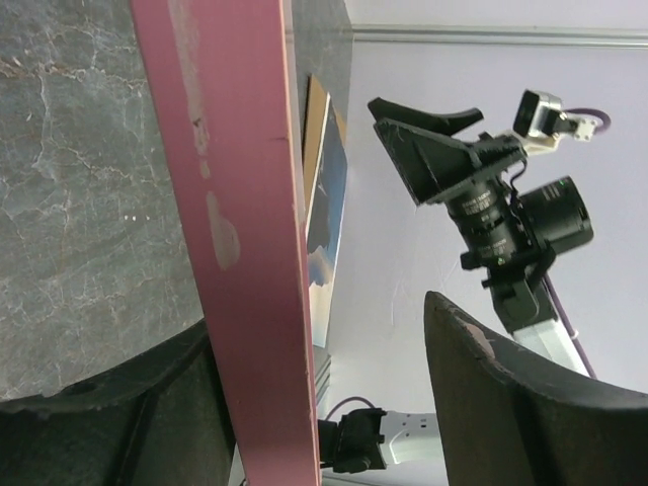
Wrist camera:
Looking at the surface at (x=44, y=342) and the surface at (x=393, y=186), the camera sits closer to the surface at (x=44, y=342).
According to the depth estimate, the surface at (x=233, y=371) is 86 mm from the camera.
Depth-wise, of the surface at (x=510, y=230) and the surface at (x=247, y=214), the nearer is the surface at (x=247, y=214).
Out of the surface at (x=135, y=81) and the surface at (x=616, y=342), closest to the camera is the surface at (x=135, y=81).
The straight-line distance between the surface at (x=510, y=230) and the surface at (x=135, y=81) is 346 mm.
